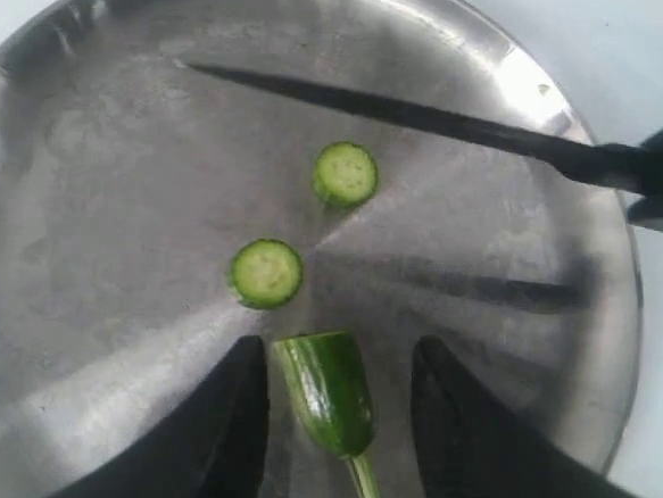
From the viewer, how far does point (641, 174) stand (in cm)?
15.9

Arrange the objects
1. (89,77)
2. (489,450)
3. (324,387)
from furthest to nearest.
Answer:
(89,77) → (324,387) → (489,450)

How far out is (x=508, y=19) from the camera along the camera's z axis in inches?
10.82

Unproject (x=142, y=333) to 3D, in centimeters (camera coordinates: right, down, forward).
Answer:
(-6.5, 2.9, 19.5)

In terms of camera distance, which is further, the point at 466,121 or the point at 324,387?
the point at 466,121

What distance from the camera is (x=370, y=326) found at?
21.0 cm

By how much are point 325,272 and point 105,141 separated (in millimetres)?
97

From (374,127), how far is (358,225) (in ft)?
0.149

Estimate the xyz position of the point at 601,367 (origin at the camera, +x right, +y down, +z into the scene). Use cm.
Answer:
(10.3, 4.5, 21.8)

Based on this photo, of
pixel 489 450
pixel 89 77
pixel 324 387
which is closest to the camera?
pixel 489 450

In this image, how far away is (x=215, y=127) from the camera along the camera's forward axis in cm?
22.3

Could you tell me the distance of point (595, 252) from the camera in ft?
0.763

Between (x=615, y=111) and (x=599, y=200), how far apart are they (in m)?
0.060

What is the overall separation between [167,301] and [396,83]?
0.134 metres

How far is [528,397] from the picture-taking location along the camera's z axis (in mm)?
213

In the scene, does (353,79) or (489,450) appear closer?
(489,450)

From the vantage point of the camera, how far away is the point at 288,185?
0.221 metres

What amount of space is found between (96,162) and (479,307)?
15.6cm

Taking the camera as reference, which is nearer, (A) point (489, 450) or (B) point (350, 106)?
(A) point (489, 450)

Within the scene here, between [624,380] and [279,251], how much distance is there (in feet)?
0.456

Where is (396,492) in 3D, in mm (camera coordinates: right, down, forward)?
(22, 83, 196)

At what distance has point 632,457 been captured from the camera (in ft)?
0.713

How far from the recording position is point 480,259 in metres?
0.227
